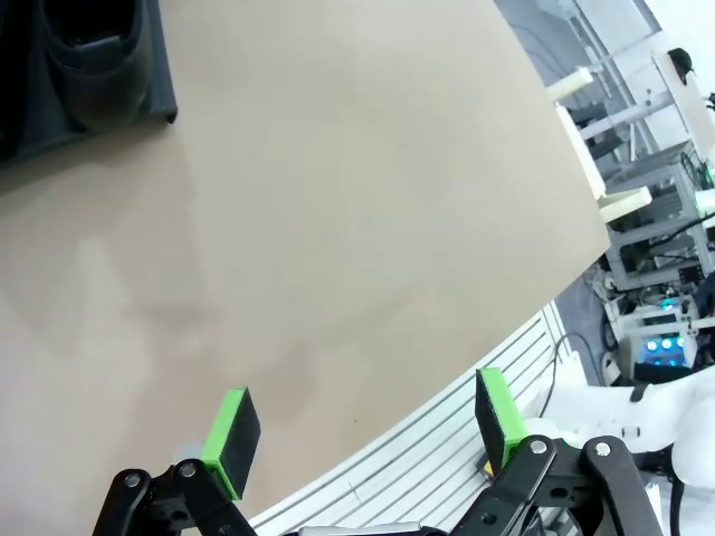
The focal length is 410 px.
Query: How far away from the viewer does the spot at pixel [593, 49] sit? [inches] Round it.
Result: 105 in
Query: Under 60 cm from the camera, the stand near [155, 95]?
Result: Yes
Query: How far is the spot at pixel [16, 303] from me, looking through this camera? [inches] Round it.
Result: 10 in
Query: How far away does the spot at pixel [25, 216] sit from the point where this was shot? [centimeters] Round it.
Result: 27 cm
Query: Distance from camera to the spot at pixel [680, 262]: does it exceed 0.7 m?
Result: Yes
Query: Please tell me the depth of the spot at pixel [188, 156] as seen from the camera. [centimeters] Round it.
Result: 34 cm
